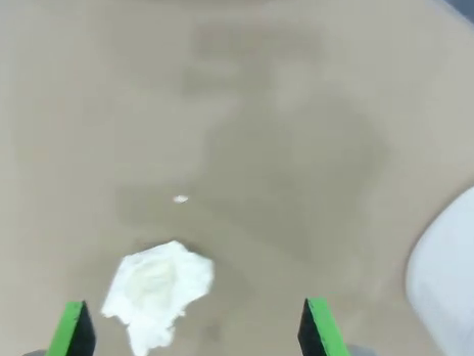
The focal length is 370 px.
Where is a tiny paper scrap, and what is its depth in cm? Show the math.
Pixel: (157, 280)
Opposite edges: (119, 269), (182, 315)
Size in the image = √((182 - 119)² + (315 - 269)²) = 78 px
Actual size ≈ 5.8 cm
Depth = focal length × actual size / size in the image = 370 × 5.8 / 78 = 27.5 cm
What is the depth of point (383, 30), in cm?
20.8
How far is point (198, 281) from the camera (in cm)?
26.1
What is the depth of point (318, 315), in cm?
12.5
